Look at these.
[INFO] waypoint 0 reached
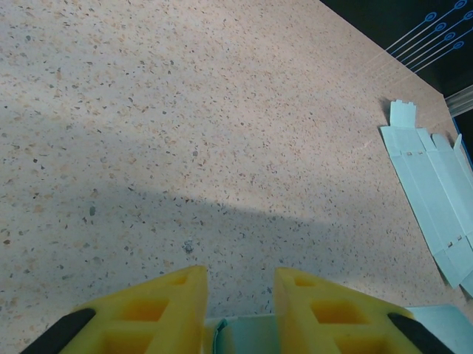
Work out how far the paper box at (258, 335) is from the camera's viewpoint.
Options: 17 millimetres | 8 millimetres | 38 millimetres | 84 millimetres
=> 84 millimetres
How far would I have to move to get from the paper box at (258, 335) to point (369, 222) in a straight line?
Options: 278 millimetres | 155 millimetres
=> 278 millimetres
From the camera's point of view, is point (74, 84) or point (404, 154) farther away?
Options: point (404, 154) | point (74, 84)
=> point (404, 154)
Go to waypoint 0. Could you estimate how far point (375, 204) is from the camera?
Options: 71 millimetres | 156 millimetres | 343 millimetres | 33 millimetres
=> 343 millimetres
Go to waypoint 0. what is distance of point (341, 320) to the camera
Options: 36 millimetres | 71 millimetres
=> 71 millimetres
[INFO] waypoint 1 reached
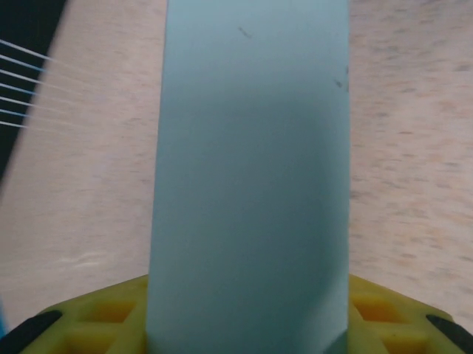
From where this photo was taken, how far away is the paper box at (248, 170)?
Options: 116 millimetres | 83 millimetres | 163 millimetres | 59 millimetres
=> 59 millimetres
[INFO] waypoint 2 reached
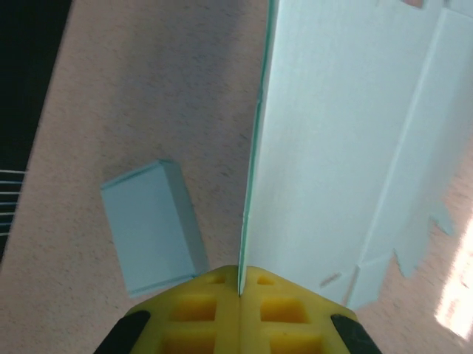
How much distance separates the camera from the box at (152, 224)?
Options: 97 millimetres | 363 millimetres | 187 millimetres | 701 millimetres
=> 363 millimetres
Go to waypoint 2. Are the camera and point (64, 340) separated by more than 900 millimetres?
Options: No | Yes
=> No
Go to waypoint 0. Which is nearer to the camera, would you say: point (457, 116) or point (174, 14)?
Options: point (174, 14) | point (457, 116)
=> point (174, 14)
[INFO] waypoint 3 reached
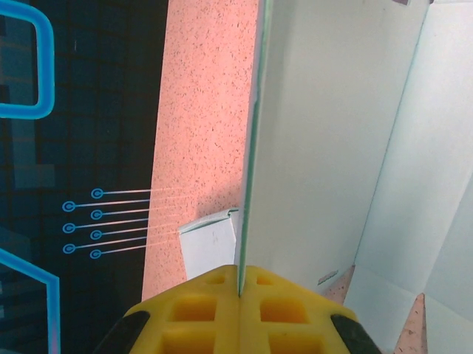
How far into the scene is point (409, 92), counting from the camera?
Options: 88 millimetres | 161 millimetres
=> 161 millimetres
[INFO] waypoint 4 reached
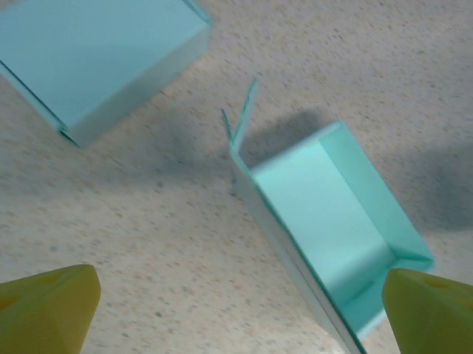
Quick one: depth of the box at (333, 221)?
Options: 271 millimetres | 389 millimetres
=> 271 millimetres
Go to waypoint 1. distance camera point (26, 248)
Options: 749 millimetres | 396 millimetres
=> 396 millimetres
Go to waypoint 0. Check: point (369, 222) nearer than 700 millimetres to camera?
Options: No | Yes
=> Yes
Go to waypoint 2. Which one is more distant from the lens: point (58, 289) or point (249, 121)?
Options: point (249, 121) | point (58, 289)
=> point (58, 289)
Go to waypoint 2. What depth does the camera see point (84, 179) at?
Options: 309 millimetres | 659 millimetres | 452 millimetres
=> 452 millimetres
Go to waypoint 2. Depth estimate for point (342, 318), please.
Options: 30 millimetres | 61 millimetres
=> 61 millimetres
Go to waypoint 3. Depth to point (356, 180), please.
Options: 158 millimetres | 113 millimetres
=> 158 millimetres
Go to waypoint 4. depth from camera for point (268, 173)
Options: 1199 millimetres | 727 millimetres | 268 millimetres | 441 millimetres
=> 268 millimetres
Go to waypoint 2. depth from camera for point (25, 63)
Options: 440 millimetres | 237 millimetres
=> 440 millimetres
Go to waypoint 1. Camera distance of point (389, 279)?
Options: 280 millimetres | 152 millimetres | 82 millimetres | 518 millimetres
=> 152 millimetres
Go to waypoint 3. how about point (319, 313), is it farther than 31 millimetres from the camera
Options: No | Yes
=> Yes
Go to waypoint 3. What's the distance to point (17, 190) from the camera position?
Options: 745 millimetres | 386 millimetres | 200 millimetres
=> 386 millimetres
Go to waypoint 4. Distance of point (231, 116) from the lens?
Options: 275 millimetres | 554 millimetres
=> 275 millimetres
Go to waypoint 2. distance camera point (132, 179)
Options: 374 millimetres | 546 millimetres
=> 374 millimetres
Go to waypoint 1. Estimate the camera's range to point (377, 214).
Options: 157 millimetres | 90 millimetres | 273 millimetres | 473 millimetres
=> 157 millimetres
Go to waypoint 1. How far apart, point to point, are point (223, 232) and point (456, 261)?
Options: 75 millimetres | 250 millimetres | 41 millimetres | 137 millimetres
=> 137 millimetres
